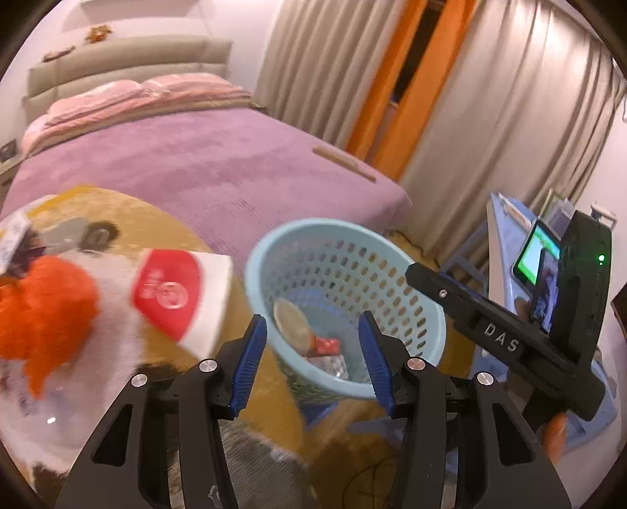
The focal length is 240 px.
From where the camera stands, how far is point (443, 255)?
5.494ft

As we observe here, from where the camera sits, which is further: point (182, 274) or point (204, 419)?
point (182, 274)

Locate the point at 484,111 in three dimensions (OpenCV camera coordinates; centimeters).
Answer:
(108.8, -95.1, 103.0)

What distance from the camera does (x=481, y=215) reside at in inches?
53.38

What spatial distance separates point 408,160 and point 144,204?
173.4 centimetres

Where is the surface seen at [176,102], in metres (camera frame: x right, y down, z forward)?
(-0.863, -0.985, 1.088)

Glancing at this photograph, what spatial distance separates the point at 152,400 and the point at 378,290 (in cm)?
38.8

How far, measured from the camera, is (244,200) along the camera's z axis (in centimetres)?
62.7

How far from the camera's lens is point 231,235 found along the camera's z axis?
515 mm

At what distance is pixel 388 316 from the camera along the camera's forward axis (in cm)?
39.3

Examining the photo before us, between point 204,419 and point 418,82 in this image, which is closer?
point 204,419

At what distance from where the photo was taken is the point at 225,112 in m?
1.328

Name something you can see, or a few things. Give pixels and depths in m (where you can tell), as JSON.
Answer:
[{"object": "yellow-clothed table", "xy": [165, 219], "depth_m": 0.225}, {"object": "lit phone", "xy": [537, 259]}, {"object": "red disc", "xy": [176, 294], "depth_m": 0.143}, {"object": "orange crumpled bag", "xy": [43, 302]}, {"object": "orange paper cup", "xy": [292, 323], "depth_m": 0.386}, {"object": "light blue perforated basket", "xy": [392, 251], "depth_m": 0.371}]

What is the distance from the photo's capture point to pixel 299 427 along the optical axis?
0.140 m

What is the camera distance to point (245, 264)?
470 millimetres

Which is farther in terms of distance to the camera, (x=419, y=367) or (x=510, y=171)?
(x=510, y=171)

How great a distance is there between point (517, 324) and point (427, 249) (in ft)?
5.942

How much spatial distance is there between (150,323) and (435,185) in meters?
1.758
